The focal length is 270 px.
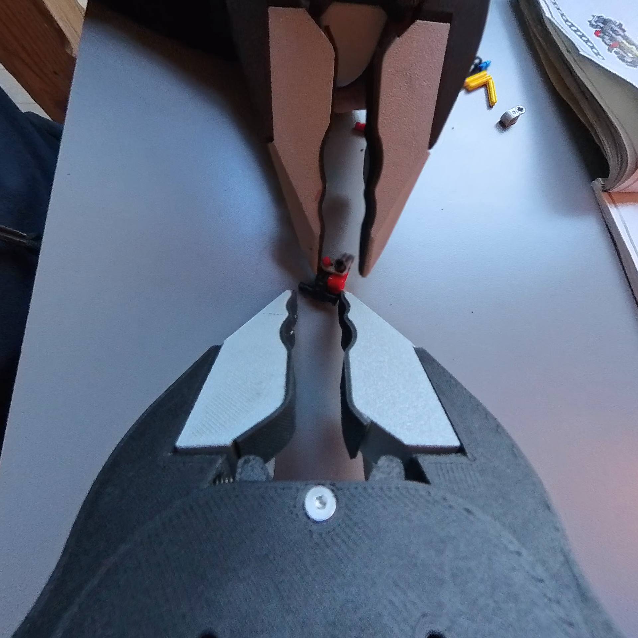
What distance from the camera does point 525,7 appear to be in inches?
9.37

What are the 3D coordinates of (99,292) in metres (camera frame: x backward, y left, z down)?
(-0.148, 0.121, -0.015)

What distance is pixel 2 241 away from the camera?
0.518 feet

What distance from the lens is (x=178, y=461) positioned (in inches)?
2.37

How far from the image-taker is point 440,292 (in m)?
0.167

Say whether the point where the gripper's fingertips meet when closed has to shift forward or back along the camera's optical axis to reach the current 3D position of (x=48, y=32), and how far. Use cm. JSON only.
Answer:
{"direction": "forward", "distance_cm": 46.9}

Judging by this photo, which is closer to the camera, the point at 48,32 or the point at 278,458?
the point at 278,458

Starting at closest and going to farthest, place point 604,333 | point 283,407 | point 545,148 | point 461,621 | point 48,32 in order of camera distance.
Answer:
point 461,621, point 283,407, point 604,333, point 545,148, point 48,32

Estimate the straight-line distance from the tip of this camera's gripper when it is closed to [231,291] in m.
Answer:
0.050

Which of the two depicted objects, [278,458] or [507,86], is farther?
[507,86]

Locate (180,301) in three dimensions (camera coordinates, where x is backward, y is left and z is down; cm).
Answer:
(-15.1, 7.8, -1.0)

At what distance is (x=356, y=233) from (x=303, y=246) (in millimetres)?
49

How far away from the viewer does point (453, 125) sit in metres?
0.204

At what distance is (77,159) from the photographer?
16.7cm

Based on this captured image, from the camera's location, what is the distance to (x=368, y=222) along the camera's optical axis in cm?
13.4

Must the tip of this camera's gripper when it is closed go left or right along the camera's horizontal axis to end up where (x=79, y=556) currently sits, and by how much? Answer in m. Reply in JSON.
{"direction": "left", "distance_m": 0.041}

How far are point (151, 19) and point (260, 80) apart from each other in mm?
180

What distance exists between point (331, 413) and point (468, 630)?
10.7 cm

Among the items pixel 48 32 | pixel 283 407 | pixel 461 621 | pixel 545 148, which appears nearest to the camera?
pixel 461 621

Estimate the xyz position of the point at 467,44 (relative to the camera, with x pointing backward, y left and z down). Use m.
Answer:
(-0.103, -0.057, -0.105)

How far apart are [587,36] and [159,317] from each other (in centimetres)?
38.7

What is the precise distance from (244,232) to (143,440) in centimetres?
13.0

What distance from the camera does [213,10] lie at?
187mm

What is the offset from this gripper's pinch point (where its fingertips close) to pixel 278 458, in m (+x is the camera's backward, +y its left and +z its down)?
(0.018, 0.020, 0.084)

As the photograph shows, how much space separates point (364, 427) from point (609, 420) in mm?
182

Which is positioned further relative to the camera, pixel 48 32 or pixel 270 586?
pixel 48 32

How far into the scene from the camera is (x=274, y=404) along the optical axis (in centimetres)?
7.3
